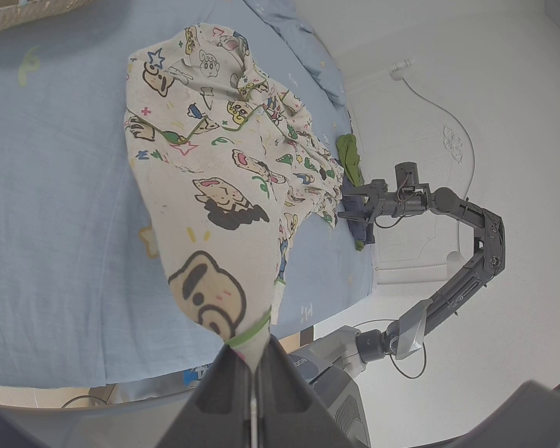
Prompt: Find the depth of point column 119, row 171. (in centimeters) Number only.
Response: 14.3

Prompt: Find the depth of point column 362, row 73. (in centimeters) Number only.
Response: 133.8

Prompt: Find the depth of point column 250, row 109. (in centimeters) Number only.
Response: 25.9

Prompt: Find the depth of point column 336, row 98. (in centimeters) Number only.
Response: 88.8

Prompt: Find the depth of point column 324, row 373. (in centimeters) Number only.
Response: 26.2

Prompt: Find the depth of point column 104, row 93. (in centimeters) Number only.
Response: 13.1

